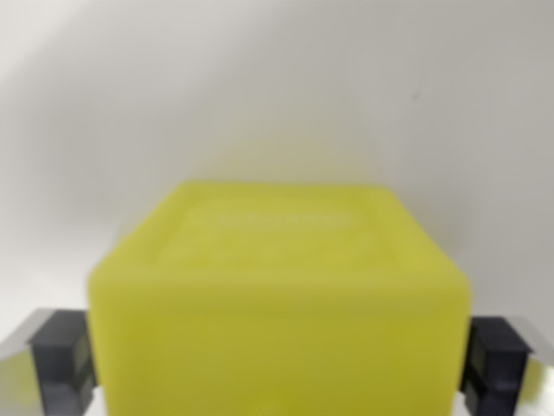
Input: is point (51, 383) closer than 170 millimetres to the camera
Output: yes
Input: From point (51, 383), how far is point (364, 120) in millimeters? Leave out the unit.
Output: 88
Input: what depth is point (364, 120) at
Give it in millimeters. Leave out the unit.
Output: 103
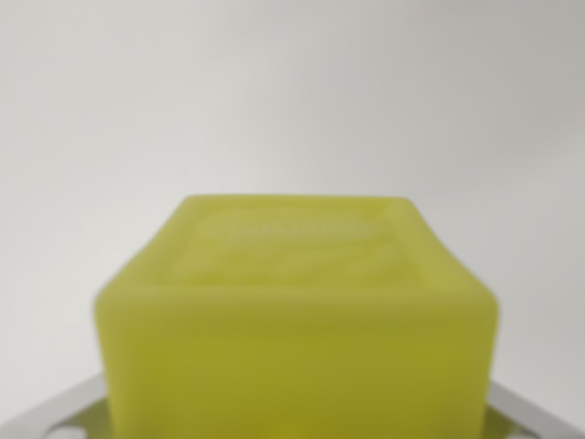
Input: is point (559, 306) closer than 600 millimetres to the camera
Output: yes
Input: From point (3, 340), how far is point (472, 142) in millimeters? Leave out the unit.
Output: 424
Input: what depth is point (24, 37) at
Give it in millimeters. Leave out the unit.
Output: 333
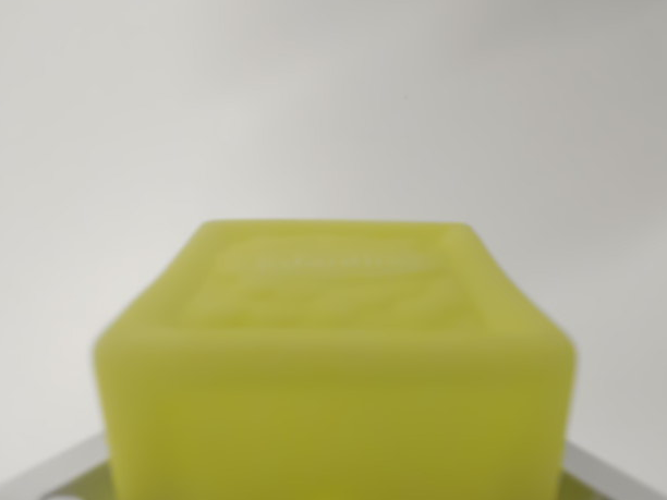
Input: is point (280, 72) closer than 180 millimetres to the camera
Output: no
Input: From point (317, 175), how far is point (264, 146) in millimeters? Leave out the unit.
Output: 32
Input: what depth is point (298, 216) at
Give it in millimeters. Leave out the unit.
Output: 295
